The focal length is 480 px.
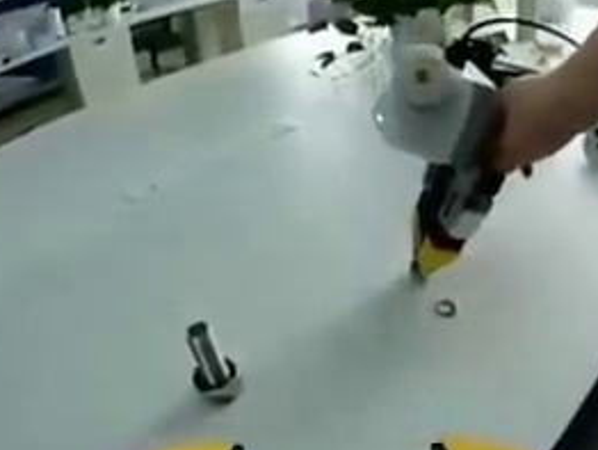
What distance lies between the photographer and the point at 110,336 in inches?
16.52

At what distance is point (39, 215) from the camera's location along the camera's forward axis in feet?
2.128

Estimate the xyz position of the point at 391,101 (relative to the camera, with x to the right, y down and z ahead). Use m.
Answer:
(0.060, -0.082, 0.309)

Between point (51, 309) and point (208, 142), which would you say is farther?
point (208, 142)

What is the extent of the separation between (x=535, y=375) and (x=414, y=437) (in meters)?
0.106

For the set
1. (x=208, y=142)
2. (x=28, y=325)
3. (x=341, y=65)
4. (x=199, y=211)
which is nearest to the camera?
(x=28, y=325)

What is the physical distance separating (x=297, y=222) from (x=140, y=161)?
1.143 feet

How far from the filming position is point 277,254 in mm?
492

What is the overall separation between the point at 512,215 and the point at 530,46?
31.88 inches

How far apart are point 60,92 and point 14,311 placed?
4.943 metres

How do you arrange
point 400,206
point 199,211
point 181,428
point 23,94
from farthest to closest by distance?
1. point 23,94
2. point 199,211
3. point 400,206
4. point 181,428

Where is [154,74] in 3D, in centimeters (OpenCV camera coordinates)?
(-125.0, -128.4, 388.1)

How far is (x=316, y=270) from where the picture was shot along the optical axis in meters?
0.461

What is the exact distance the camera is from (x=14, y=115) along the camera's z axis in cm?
423.0

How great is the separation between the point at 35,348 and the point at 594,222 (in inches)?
23.59

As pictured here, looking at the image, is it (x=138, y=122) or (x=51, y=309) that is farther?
(x=138, y=122)

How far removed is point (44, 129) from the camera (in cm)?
101.8

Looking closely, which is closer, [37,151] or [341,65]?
[37,151]

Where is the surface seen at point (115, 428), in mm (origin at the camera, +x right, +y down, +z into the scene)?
(-145, 156, 333)

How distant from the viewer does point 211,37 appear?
346.7cm

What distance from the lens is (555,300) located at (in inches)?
14.92

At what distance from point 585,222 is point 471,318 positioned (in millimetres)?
206

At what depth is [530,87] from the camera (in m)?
0.293
